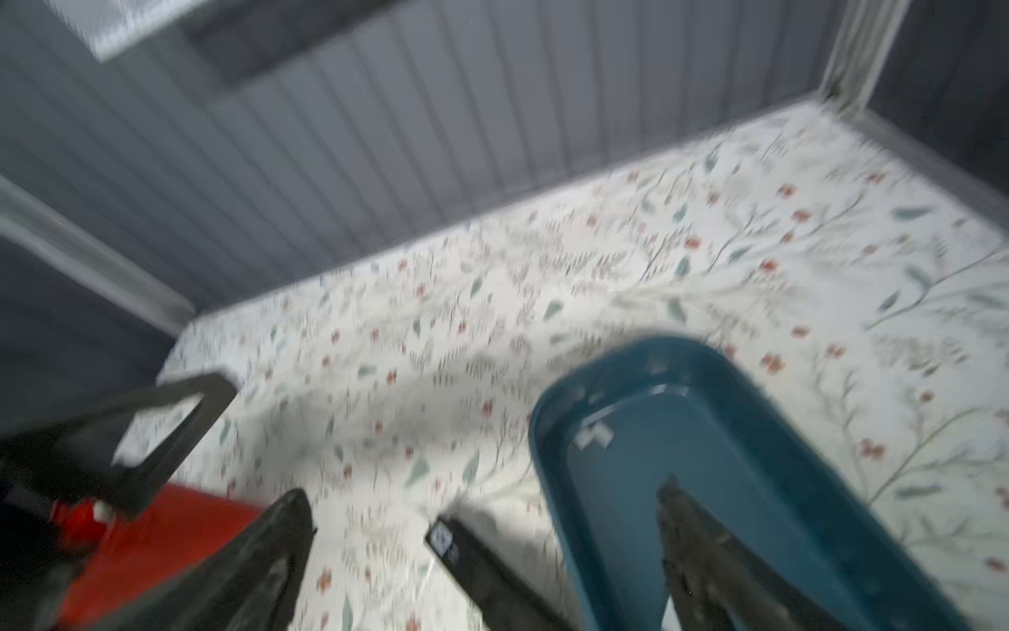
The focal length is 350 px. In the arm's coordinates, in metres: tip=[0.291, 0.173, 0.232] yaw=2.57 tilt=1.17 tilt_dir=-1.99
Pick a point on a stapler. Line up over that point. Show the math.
Stapler: pixel (480, 568)
Spot straight below the gripper: (574, 567)
Error right in the picture ≈ -0.075 m
Error up in the picture ≈ 0.004 m
Picture right, in the arm's axes = (cos(yaw), sin(yaw)) = (cos(2.57), sin(2.57)) = (-0.841, 0.541)
Picture up, in the arm's axes = (-sin(yaw), cos(yaw)) = (-0.541, -0.841)
Move = error right × picture right + error up × picture up = -0.075 × (-0.841, 0.541) + 0.004 × (-0.541, -0.841) = (0.061, -0.044) m
New position = tip + move = (0.291, 0.173) + (0.061, -0.044) = (0.352, 0.129) m
Distance to move = √(0.061² + (-0.044)²) = 0.075 m
Already lined up (within 0.02 m)? 0.075 ≥ 0.02, so no
